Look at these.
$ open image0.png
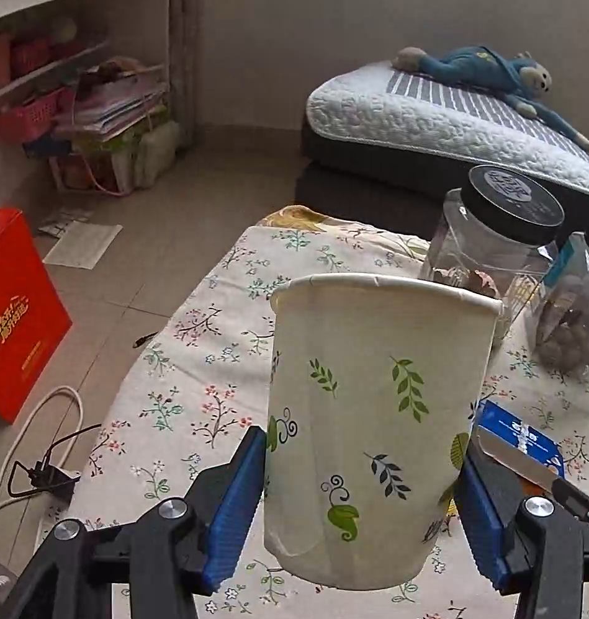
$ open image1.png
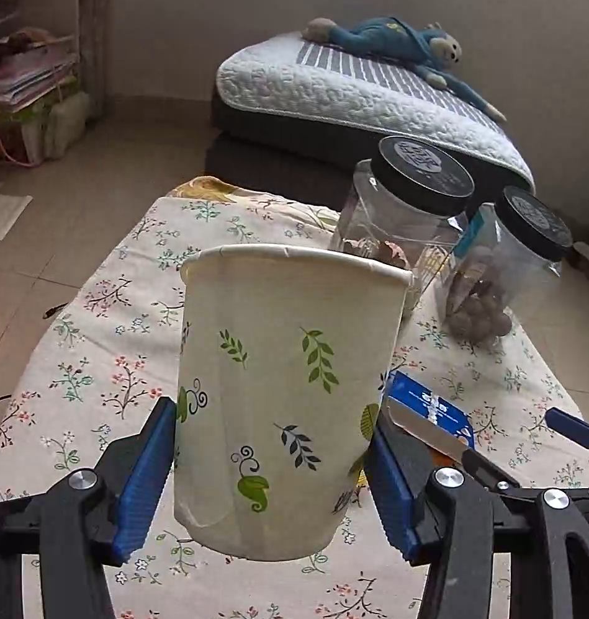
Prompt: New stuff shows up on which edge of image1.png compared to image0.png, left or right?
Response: Right

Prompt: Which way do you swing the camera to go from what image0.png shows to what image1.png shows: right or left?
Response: Right

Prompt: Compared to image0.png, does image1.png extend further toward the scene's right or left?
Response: Right

